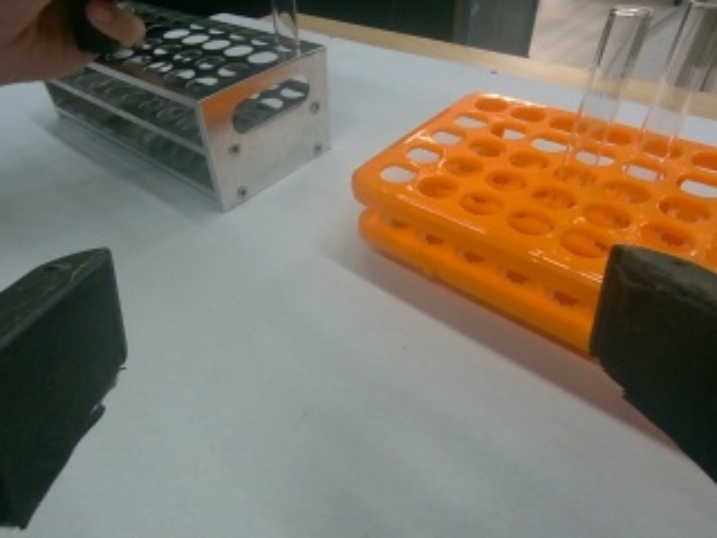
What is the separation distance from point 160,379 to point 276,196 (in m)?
0.15

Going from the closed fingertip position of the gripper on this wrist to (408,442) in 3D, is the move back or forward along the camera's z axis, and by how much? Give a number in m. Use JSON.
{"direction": "forward", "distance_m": 0.074}

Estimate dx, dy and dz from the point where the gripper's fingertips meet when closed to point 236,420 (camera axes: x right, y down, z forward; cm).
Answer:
(-5.0, 5.5, 8.1)

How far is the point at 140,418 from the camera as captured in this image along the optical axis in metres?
0.19

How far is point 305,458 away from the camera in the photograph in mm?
182

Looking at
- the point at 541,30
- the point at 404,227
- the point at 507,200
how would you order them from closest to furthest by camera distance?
the point at 507,200
the point at 404,227
the point at 541,30

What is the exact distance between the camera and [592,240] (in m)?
0.20

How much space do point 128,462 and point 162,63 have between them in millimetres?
237

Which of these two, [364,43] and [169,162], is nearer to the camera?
[169,162]

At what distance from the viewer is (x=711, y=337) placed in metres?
0.07

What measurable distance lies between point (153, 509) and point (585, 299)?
175 mm

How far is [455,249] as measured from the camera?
8.93 inches

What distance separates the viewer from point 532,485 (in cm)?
17.5

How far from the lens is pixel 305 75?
30.7cm

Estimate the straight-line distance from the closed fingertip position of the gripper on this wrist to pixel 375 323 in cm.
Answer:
12.1

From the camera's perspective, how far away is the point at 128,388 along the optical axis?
0.674 ft

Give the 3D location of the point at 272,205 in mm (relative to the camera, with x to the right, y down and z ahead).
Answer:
(-55, -41, 307)

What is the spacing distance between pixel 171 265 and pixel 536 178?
0.635 ft

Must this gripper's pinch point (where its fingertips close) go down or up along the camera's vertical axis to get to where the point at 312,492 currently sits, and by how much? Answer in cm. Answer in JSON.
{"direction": "down", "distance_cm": 7.3}

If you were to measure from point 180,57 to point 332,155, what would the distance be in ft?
0.39

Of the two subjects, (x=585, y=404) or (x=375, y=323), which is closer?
(x=585, y=404)

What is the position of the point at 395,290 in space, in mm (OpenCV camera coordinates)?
(18, 11, 249)

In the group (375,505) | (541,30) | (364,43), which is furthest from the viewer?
(541,30)

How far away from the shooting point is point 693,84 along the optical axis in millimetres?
205

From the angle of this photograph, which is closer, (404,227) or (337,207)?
(404,227)

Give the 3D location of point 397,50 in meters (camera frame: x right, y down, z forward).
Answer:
(0.044, -0.248, 0.555)

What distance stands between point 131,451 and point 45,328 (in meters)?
0.14
